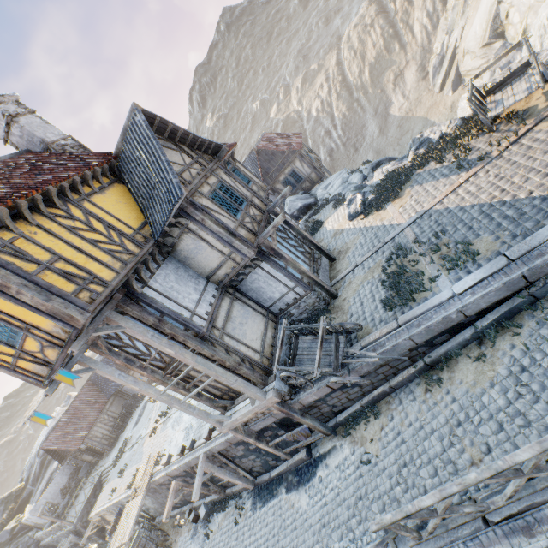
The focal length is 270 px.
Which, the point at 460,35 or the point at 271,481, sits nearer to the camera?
the point at 271,481

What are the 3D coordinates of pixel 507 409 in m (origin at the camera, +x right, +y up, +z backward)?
(5.20, -3.03, -6.11)

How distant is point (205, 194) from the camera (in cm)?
1001

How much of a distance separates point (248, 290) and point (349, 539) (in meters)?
8.71

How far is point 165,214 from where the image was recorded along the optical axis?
8.92 metres

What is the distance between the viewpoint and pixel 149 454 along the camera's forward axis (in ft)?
60.5

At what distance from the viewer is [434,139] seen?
12.1 m

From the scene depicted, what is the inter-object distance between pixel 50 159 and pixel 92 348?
7.03 metres

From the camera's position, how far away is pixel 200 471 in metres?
12.0

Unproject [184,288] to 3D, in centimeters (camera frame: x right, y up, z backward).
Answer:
(-322, -51, -985)

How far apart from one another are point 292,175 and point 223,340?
18472 mm

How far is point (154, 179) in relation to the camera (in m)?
9.24

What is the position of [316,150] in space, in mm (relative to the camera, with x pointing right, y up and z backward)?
(7575, 22112, -48969)

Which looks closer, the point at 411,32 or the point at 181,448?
the point at 181,448

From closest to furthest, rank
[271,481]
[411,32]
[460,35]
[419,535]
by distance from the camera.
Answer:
[419,535]
[271,481]
[460,35]
[411,32]

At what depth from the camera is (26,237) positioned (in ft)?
21.9

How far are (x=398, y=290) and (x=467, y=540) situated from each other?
19.2 feet

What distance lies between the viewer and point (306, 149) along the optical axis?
25.9 m

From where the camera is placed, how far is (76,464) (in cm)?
2814

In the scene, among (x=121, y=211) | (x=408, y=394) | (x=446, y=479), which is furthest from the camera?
(x=121, y=211)

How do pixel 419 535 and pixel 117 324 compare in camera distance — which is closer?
pixel 419 535

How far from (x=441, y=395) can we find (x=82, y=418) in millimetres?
36125

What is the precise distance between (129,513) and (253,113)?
84.2m
